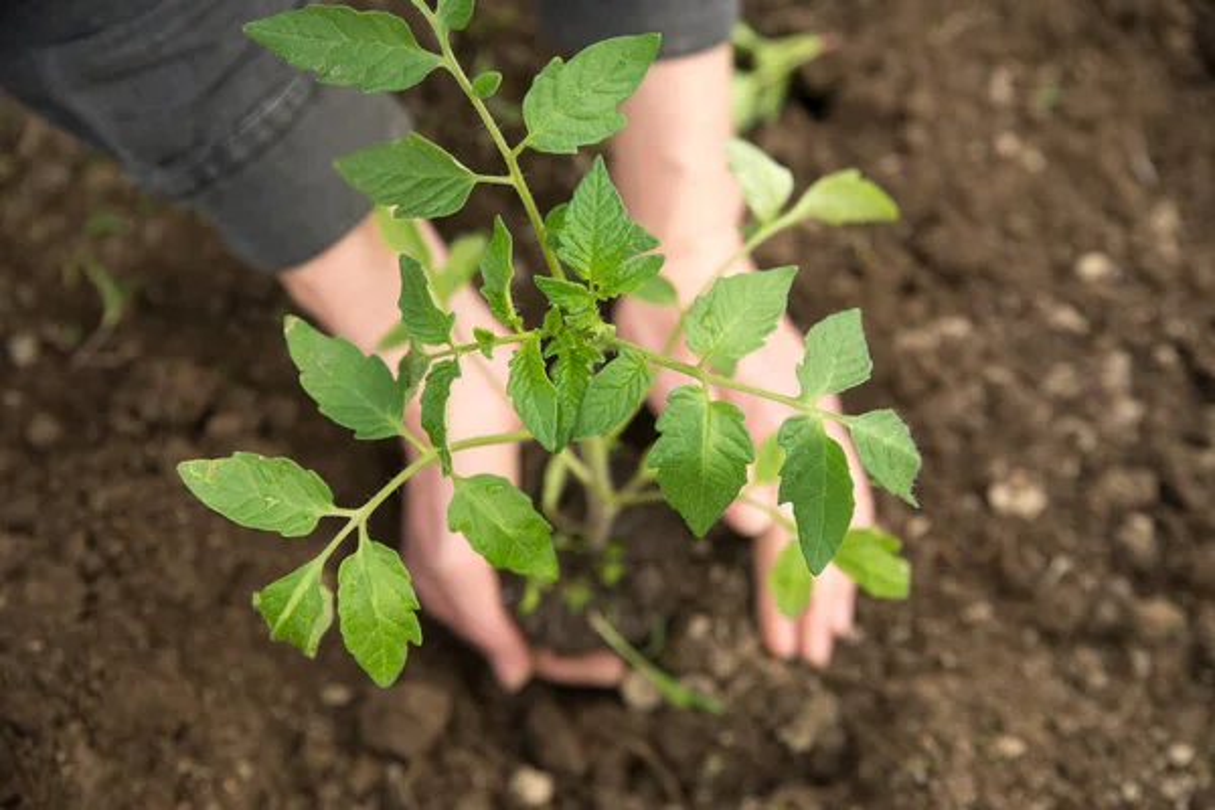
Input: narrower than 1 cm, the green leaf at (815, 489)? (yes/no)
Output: no
